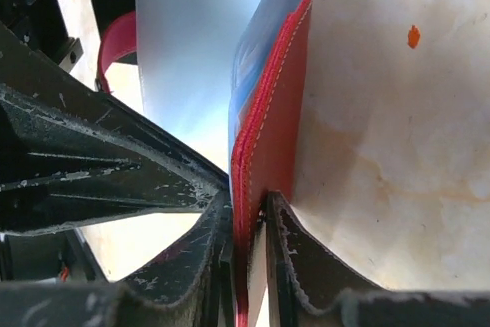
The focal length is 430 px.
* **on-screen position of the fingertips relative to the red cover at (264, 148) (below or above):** below
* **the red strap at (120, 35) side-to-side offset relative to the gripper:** 6 cm left
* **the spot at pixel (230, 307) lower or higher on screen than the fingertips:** lower
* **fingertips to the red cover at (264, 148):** 3 cm
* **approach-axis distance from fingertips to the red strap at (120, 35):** 8 cm
